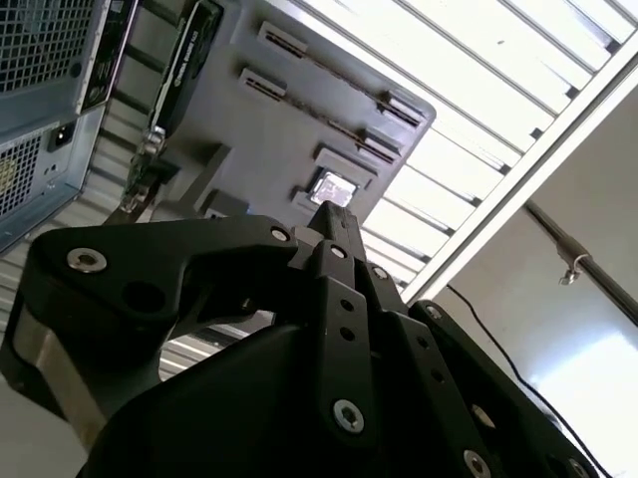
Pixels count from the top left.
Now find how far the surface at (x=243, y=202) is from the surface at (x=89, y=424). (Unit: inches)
Approximately 12.7 inches.
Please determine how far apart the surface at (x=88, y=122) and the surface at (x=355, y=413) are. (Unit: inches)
Approximately 14.5 inches.
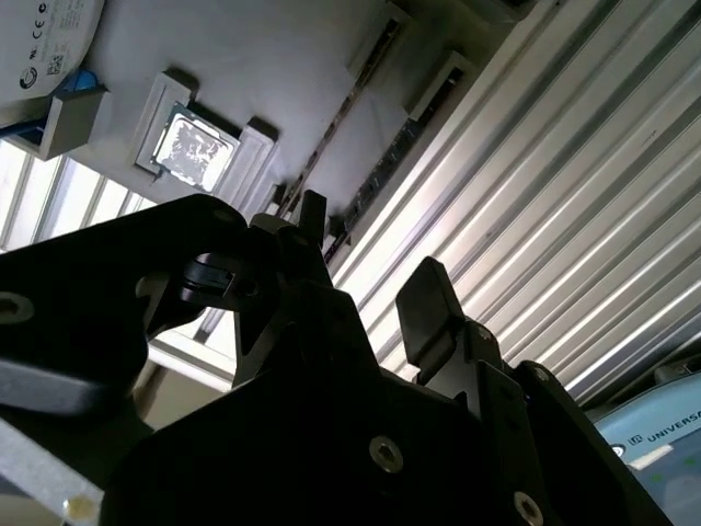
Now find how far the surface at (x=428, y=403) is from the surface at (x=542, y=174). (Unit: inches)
Approximately 8.2 inches.
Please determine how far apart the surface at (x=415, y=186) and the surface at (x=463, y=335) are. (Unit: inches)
Approximately 6.0 inches.
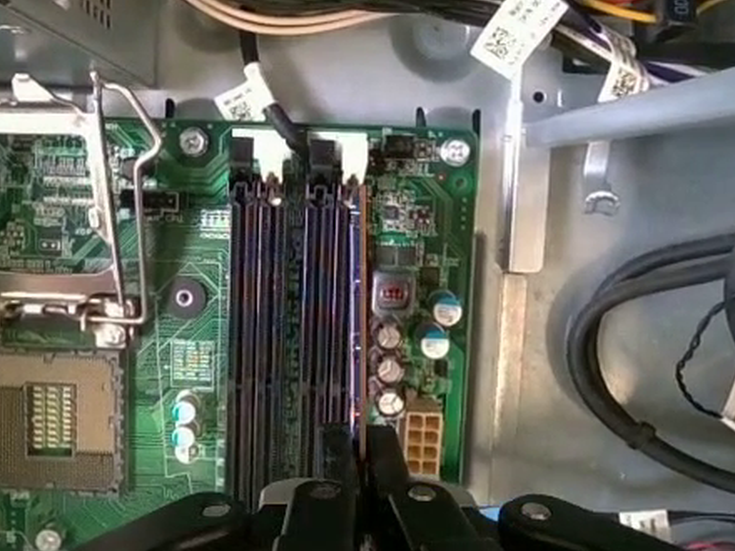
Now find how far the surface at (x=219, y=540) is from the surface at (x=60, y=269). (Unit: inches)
Approximately 4.3 inches.
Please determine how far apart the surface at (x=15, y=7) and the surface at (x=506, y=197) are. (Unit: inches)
Approximately 5.4 inches.
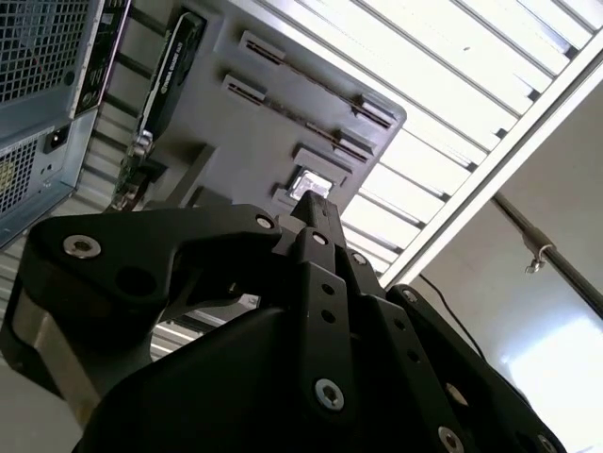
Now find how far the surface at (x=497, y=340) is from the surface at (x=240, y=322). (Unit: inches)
Approximately 74.0 inches.
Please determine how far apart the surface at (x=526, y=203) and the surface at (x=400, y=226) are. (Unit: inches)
Approximately 41.8 inches.
